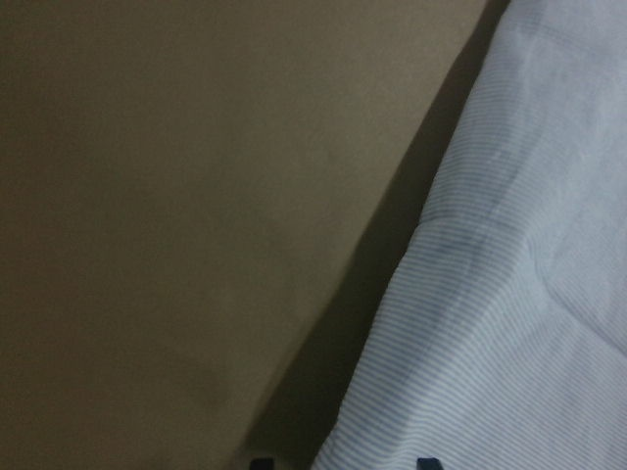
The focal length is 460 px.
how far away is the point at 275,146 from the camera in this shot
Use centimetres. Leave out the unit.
17.3
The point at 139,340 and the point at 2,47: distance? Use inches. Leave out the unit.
4.0
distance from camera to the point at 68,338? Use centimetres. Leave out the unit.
14.8
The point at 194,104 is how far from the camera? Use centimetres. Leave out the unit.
16.1
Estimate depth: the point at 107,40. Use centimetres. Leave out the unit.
15.0
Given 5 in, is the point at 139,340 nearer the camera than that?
no
